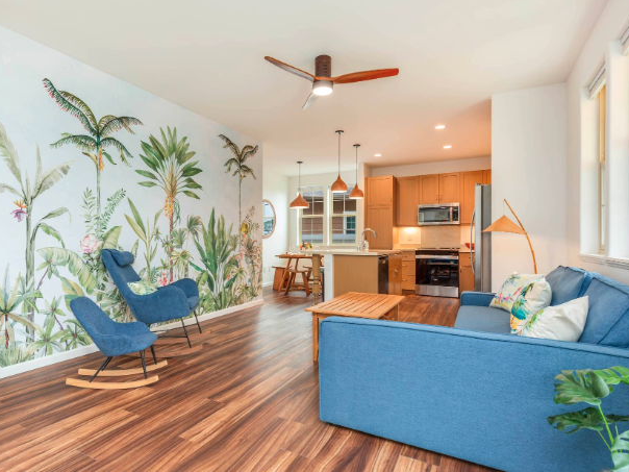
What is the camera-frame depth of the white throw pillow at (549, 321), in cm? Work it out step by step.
Opposite edges: (524, 322), (586, 322)
Physical size across the view: about 29.4 cm
Size in pixels = 586 - 524 = 62 px
Focal length: about 360 px
Distance = focal length * physical size / size in pixels = 360 * 29.4 / 62 = 170.7 cm
